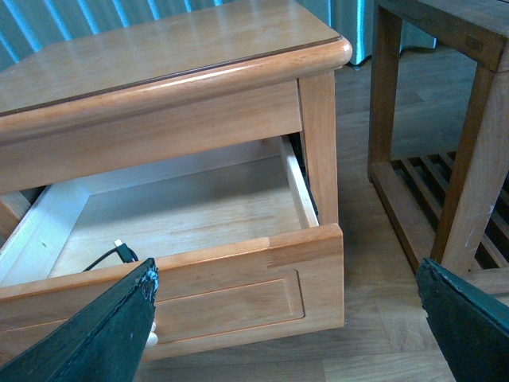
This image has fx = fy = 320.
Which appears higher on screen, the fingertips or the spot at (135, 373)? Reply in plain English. In the picture, the fingertips appear higher than the spot at (135, 373).
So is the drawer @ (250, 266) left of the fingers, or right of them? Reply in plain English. Left!
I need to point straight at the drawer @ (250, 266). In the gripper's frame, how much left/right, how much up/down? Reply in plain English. The gripper should go 0.5 inches left and 4.2 inches down.
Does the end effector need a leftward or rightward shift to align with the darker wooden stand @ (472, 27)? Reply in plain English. Right, I think.
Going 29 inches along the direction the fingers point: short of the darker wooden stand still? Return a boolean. False
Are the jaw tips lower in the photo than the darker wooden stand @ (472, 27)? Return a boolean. True.
